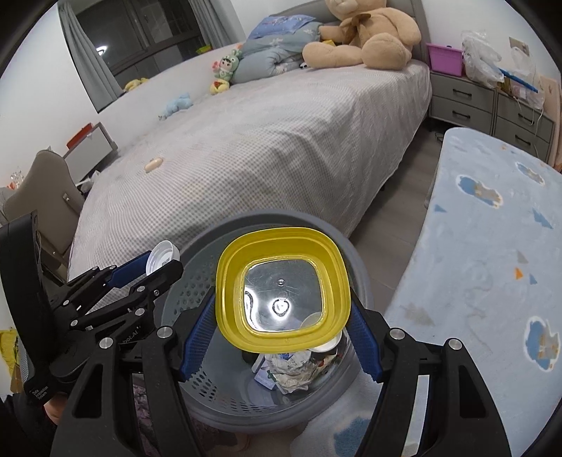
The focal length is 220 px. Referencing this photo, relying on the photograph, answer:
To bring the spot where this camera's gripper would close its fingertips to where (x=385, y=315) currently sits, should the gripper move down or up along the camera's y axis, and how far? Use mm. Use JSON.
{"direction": "down", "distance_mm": 37}

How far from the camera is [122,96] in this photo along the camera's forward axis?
39.59 inches

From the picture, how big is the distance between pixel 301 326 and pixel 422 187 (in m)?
0.970

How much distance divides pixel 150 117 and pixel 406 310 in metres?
1.800

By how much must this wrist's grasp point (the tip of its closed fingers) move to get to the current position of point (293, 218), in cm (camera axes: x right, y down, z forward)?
(1.4, -5.8, 13.5)

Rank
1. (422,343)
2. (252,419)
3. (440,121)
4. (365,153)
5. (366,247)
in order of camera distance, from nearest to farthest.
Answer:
(422,343), (252,419), (365,153), (366,247), (440,121)

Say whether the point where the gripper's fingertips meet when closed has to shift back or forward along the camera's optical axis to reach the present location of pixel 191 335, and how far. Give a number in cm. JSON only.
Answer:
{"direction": "back", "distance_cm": 5.4}

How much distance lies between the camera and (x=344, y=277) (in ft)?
0.363

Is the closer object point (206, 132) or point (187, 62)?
point (206, 132)

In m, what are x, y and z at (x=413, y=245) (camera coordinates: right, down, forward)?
(0.460, 0.034, 0.651)

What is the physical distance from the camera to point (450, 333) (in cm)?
13.6

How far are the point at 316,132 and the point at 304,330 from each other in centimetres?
39.6

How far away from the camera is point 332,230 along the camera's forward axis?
232 mm

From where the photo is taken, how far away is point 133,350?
64 millimetres

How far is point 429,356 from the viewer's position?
0.061 m

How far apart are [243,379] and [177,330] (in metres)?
0.365

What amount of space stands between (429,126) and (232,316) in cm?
165.4

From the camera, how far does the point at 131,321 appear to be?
9.4 cm

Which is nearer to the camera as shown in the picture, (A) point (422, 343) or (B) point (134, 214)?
(A) point (422, 343)

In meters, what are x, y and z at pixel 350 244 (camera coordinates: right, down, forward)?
(0.071, 0.009, 0.215)

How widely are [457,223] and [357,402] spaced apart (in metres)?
0.229

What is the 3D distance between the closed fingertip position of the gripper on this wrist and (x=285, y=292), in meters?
0.009

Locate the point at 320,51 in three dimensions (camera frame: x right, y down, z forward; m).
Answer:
(0.196, -0.931, 0.784)

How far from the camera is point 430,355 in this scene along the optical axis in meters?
0.061

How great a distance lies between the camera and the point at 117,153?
105.8 cm

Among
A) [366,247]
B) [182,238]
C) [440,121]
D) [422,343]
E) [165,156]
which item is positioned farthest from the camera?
[440,121]

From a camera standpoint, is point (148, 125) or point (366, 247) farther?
point (148, 125)
